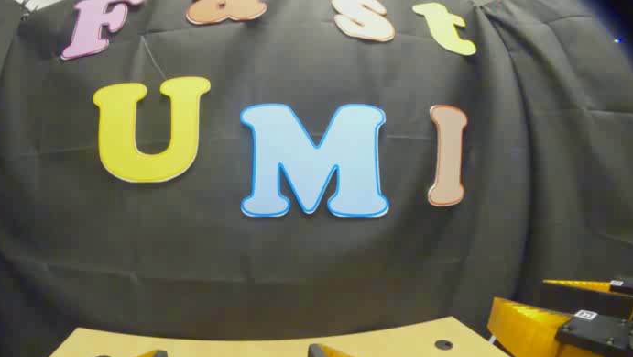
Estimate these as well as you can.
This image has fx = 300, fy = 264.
### Checking: how far is pixel (419, 107) from my camera right now in inches? Round it.
33 inches

### Estimate the distance from the camera to pixel (379, 105). Use inches. Round it.
32 inches

### What distance separates pixel (315, 250) from the camera in inches? Round it.
31 inches

